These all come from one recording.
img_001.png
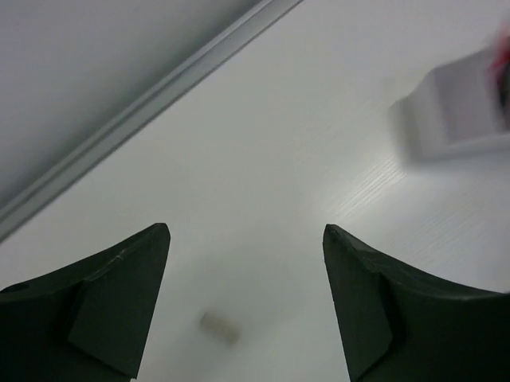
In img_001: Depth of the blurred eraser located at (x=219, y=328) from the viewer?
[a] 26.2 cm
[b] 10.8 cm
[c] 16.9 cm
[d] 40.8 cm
[d]
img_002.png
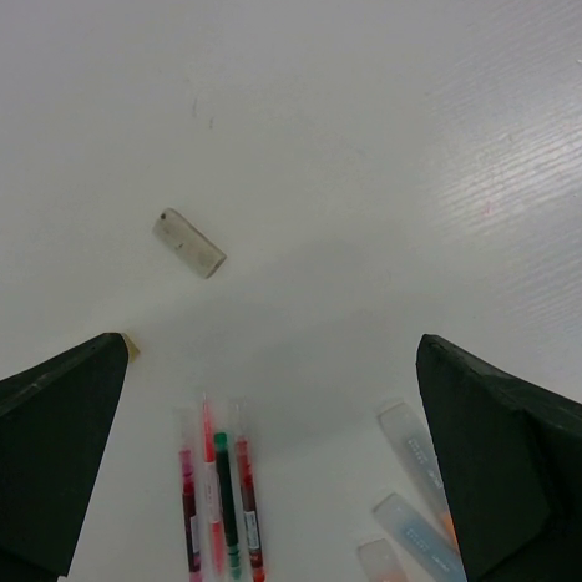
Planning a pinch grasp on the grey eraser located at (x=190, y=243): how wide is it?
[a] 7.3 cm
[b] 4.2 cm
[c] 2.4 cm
[c]
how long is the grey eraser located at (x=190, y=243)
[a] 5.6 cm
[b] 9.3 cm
[a]
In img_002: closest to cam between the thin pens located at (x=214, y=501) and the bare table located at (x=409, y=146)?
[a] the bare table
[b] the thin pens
[a]
